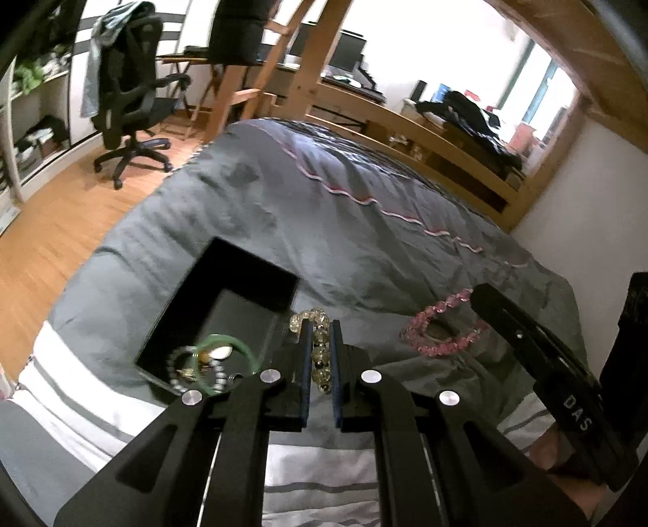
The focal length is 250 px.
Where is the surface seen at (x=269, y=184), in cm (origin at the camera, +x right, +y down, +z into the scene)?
(-8.4, -13.7, 38.1)

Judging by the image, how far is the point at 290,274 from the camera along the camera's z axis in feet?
0.923

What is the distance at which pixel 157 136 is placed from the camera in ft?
4.852

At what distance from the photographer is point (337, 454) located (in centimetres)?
19.6

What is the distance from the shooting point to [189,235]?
0.943ft

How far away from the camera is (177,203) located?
28.0cm

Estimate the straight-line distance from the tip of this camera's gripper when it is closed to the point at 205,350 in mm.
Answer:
174

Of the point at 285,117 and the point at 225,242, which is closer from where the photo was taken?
the point at 225,242

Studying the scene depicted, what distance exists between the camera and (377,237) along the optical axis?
46.3 cm

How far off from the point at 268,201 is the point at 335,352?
31.7 centimetres

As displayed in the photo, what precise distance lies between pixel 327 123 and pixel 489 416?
1.012 meters

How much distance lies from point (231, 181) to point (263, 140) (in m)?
0.132

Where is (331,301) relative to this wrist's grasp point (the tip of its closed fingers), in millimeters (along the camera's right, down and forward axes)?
(14, 11, 232)

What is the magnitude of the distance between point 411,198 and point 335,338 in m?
0.617

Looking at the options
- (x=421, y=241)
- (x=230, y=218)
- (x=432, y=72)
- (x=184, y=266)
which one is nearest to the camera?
(x=184, y=266)

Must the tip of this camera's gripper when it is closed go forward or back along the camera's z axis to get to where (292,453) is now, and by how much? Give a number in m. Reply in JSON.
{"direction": "forward", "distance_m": 0.052}

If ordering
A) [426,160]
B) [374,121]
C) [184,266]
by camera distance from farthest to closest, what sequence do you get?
[426,160], [374,121], [184,266]

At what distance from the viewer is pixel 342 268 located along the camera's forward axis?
0.396m

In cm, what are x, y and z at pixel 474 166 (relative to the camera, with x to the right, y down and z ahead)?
(62.8, -42.9, 82.8)

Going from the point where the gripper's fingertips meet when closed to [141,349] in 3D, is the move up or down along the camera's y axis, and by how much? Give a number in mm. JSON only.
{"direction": "down", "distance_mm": 31}

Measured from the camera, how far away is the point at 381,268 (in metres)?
0.414

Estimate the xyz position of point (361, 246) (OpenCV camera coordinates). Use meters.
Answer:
(0.071, -0.042, 0.437)

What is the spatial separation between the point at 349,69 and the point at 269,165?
166.0 cm

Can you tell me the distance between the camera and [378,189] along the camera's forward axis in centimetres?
59.6

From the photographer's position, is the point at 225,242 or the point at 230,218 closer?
the point at 225,242

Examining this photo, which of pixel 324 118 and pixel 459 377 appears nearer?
pixel 459 377

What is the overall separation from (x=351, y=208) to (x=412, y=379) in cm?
34.6
